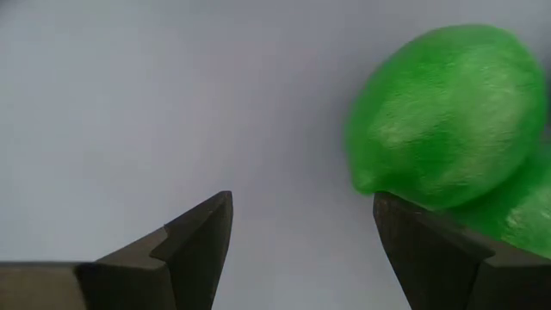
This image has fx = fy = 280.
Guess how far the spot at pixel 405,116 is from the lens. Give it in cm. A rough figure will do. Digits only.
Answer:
10
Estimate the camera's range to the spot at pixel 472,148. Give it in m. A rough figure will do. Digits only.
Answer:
0.10
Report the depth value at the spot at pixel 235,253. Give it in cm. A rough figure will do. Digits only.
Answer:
16
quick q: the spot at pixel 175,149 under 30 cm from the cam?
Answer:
Yes
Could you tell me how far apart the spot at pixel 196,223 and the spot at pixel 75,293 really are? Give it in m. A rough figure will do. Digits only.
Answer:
0.04
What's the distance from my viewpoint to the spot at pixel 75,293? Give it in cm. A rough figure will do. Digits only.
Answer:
4
